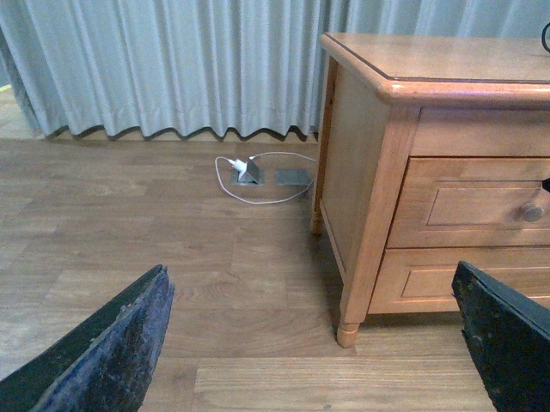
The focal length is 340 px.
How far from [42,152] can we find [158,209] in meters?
0.67

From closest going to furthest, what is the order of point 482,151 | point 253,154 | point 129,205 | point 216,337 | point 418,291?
1. point 482,151
2. point 418,291
3. point 216,337
4. point 129,205
5. point 253,154

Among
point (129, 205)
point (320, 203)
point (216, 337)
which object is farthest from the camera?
point (129, 205)

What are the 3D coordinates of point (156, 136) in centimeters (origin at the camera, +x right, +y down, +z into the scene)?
(-51.3, -32.4, 149.0)

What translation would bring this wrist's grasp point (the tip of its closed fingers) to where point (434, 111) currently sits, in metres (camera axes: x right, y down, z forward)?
(0.168, -0.132, 0.274)

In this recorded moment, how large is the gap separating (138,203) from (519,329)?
3.630 ft

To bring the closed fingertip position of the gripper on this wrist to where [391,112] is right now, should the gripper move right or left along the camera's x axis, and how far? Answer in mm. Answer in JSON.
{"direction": "right", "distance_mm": 119}

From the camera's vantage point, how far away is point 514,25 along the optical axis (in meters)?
1.26

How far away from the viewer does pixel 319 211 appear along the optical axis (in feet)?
3.03

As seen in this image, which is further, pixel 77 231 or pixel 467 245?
pixel 77 231

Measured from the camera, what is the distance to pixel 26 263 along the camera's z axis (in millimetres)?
847

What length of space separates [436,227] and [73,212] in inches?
39.10

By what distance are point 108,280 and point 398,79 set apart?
75.6 cm

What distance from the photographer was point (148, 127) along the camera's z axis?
1.45 meters

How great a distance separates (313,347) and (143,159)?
3.257 feet

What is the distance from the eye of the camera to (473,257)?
1.684ft

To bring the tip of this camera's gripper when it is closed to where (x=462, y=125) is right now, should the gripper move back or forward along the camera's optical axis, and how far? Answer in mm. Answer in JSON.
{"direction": "forward", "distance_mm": 288}

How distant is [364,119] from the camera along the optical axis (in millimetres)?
477

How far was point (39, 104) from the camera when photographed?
1.33 metres

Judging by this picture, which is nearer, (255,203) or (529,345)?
(529,345)

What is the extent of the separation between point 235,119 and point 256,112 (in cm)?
10.0

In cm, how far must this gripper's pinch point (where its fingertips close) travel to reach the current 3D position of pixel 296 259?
79.4

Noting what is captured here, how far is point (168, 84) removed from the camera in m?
1.36

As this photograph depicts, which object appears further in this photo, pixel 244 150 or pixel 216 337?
pixel 244 150

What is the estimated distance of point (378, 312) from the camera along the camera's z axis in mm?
581

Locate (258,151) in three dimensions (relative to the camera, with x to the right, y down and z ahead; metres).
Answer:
(-0.067, -0.247, 1.420)

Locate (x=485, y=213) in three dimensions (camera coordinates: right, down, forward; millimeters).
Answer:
(290, 3, 468)
